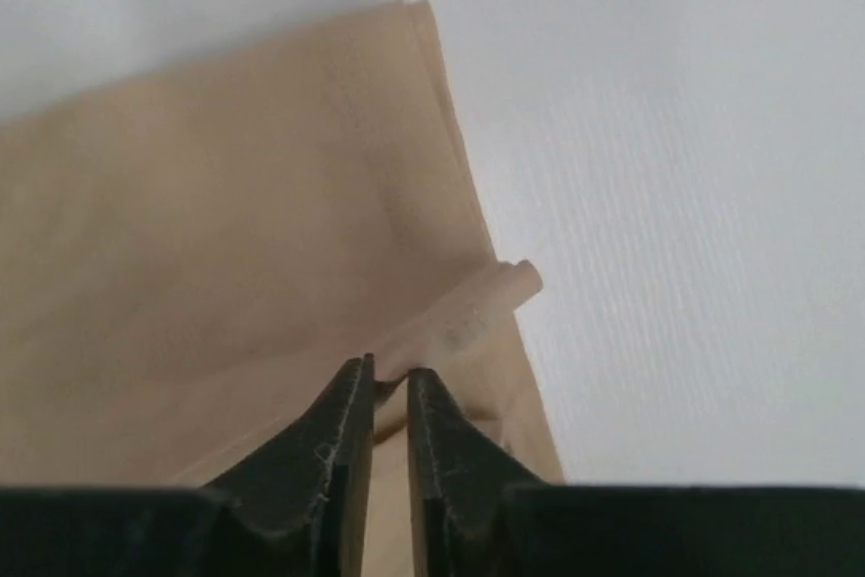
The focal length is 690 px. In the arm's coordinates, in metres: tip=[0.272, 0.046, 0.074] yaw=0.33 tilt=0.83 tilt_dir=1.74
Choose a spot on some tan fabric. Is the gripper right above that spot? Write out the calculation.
Tan fabric: at (53, 302)
Where the gripper would land: (355, 345)
Gap right in the image ≈ -0.087 m
Gap up in the image ≈ 0.014 m
Image right, in the arm's axes = (cos(yaw), sin(yaw)) = (cos(0.33), sin(0.33)) = (0.946, 0.324)
Image up, in the arm's axes = (-sin(yaw), cos(yaw)) = (-0.324, 0.946)
Move = gap right × image right + gap up × image up = -0.087 × (0.946, 0.324) + 0.014 × (-0.324, 0.946) = (-0.087, -0.015) m
New position = tip + move = (0.272, 0.046) + (-0.087, -0.015) = (0.185, 0.031) m
Length of the move = √((-0.087)² + (-0.015)²) = 0.088 m
Lined up (within 0.02 m)? 0.088 ≥ 0.02, so no
